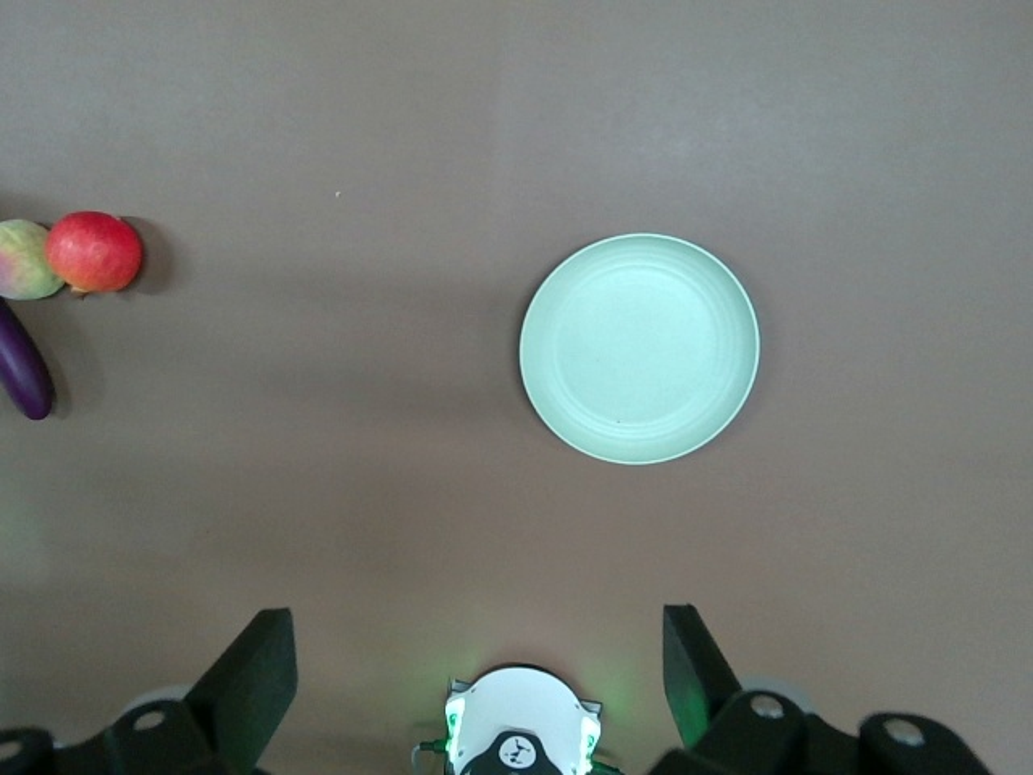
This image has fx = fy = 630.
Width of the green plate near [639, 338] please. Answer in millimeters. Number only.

227

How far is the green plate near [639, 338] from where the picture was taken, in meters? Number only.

0.611

